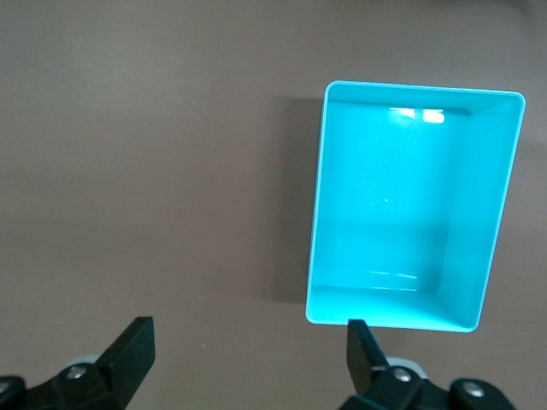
Next target the turquoise bin at <416, 158>: what gripper-frame move gets the fingertips there?
=> right 22.9 centimetres, then up 9.3 centimetres, then forward 35.0 centimetres
